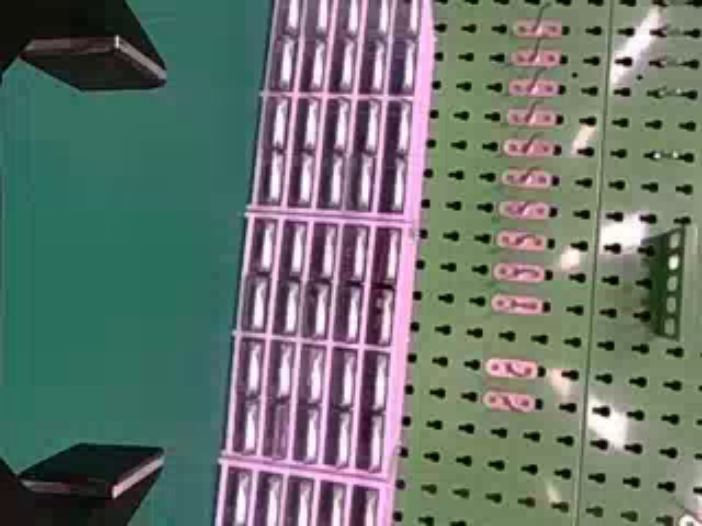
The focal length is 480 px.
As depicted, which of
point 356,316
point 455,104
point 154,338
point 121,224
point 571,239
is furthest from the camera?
point 455,104

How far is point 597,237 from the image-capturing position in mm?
696

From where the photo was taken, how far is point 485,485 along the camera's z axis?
70.3cm

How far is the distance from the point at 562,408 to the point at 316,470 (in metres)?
0.376

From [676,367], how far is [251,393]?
61.4 cm

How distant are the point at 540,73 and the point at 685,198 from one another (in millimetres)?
297

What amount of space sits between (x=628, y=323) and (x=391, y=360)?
1.231 ft

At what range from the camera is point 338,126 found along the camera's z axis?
637 mm

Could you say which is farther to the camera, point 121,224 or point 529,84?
point 529,84

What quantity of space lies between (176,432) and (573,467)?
557 mm

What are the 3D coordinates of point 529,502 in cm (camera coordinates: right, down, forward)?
(27.1, 36.5, 68.8)

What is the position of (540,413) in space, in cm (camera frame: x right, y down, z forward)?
(28.9, 22.9, 69.3)

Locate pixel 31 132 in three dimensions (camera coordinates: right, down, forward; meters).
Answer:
(-0.227, -0.093, 0.360)

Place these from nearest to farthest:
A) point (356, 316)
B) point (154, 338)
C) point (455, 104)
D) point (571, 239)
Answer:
1. point (154, 338)
2. point (356, 316)
3. point (571, 239)
4. point (455, 104)

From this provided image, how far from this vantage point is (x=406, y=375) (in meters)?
0.743

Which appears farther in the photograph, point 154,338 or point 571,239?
point 571,239

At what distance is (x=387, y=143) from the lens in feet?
2.059

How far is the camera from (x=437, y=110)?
769mm

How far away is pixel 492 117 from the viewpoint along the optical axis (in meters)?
0.755

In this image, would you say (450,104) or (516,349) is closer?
(516,349)

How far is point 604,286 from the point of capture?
0.688 meters

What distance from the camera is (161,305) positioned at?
1.664 feet

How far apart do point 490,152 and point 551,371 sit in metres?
0.357
